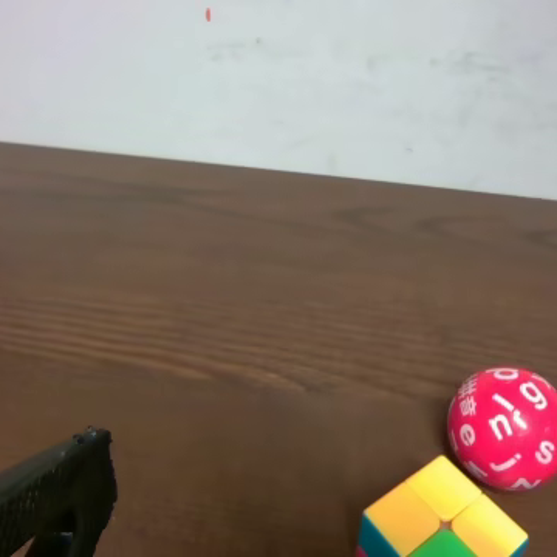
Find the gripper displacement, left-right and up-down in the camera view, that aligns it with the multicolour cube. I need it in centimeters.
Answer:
right: 3.7, down: 10.8
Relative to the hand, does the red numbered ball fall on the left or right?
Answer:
right
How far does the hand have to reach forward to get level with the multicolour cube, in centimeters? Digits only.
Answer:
7.2
